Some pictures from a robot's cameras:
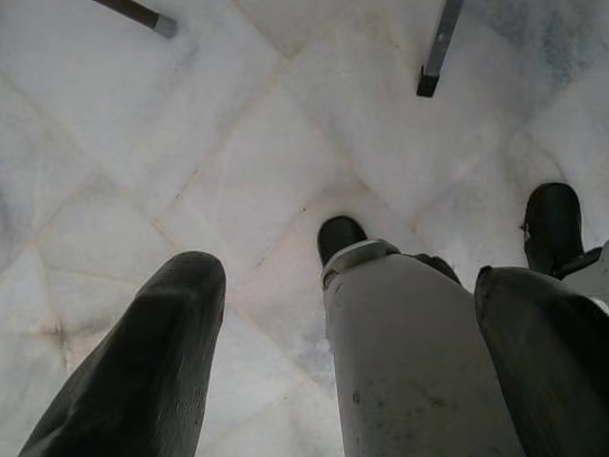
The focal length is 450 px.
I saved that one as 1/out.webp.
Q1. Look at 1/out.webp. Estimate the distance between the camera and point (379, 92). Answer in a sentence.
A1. The estimated depth of point (379, 92) from the camera is 60.8cm.

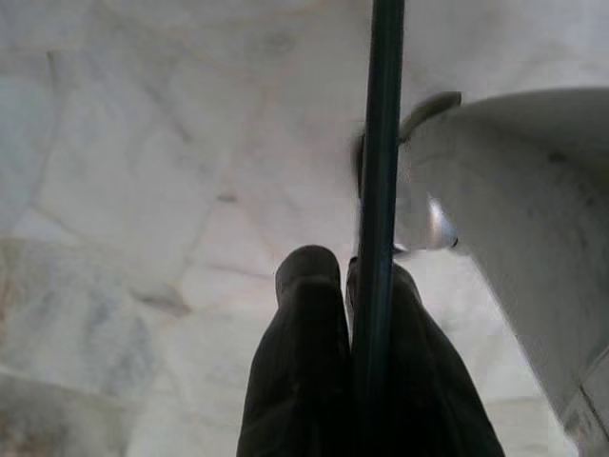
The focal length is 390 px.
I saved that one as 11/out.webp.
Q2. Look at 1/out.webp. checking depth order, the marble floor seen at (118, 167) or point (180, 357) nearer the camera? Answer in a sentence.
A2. From the camera's viewpoint, the closer of the marble floor seen at (118, 167) and point (180, 357) is point (180, 357).

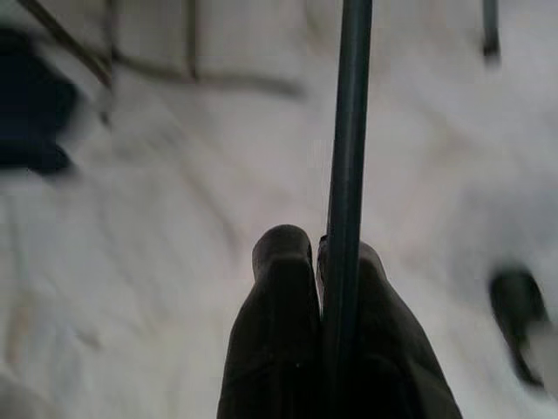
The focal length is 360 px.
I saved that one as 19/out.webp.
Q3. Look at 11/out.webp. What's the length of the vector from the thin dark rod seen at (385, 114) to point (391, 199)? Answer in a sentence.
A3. As the crow flies, the thin dark rod seen at (385, 114) to point (391, 199) is 1.4cm.

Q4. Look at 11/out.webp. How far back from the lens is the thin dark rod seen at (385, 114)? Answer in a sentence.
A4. Looking through the camera, the thin dark rod seen at (385, 114) is about 6.2cm away.

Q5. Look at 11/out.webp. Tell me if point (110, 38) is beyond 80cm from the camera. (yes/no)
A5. no

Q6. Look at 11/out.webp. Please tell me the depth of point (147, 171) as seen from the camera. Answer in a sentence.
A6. The z-distance from the camera to point (147, 171) is 66.9cm.

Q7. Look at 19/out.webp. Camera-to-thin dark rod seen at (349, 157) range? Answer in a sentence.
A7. The thin dark rod seen at (349, 157) is at a depth of 6.2cm.

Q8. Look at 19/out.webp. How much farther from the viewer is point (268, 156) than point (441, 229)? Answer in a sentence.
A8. The depth gap between point (441, 229) and the farther point (268, 156) is 17.5cm.

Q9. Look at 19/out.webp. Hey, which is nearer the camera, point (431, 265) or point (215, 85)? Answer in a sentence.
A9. Of the two, point (431, 265) and point (215, 85), the one nearest the camera is point (431, 265).

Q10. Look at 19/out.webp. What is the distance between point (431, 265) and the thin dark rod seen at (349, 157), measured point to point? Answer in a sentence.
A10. From point (431, 265) to the thin dark rod seen at (349, 157) it is 62.9cm.

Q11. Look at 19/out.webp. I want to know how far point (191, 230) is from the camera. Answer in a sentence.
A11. From where the picture was taken, point (191, 230) is about 85.8cm away.

